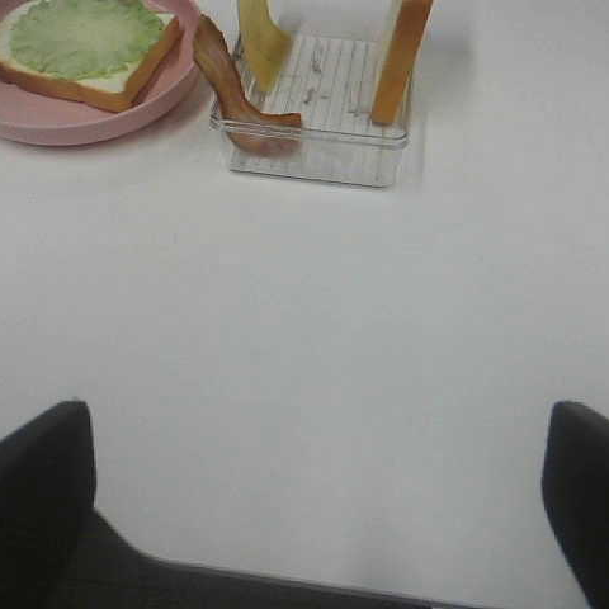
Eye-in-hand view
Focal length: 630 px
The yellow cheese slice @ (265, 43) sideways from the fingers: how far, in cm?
Probably 3.4 cm left.
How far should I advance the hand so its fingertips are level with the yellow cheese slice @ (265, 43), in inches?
About 16.8 in, forward only.
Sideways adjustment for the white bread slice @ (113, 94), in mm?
From here, 141 mm left.
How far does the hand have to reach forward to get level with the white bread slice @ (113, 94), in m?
Close to 0.376 m.
